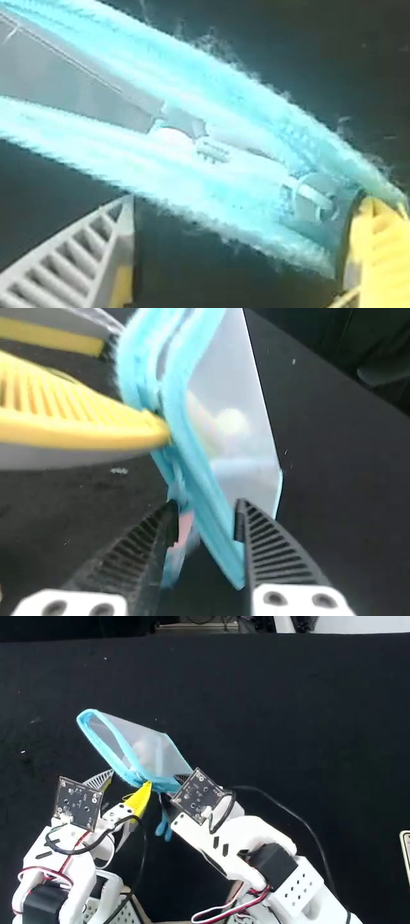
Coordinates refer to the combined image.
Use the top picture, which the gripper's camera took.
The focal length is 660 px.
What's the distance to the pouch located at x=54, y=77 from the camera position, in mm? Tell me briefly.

150 millimeters from the camera.

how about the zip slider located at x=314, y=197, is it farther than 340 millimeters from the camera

No.

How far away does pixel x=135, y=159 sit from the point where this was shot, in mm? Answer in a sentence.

It's roughly 139 millimeters from the lens.

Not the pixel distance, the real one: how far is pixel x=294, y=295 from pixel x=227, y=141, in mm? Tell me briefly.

About 175 millimeters apart.

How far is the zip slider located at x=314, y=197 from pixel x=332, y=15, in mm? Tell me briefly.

Close to 313 millimeters.

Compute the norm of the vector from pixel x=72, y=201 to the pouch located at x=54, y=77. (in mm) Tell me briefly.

Straight line: 210 millimeters.

